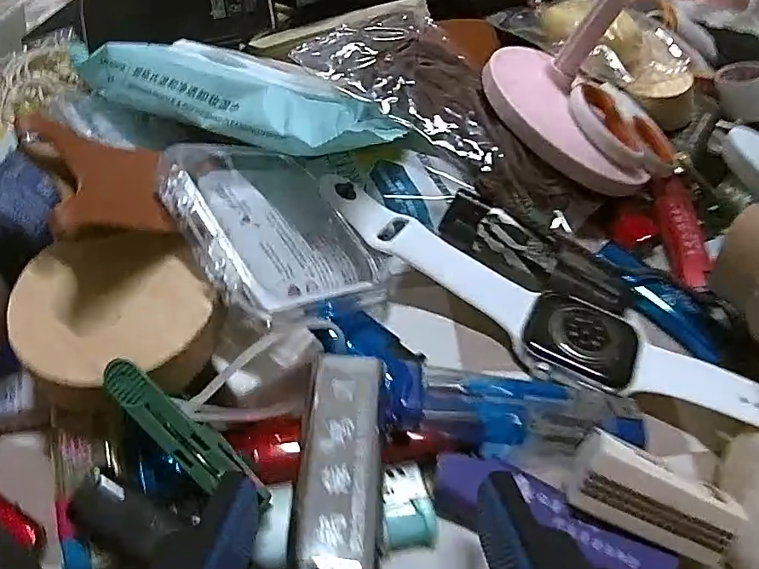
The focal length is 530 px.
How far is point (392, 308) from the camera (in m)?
0.182
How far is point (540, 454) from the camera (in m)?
0.143
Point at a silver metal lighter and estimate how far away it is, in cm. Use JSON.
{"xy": [336, 503], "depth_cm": 11.8}
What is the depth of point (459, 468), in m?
0.136
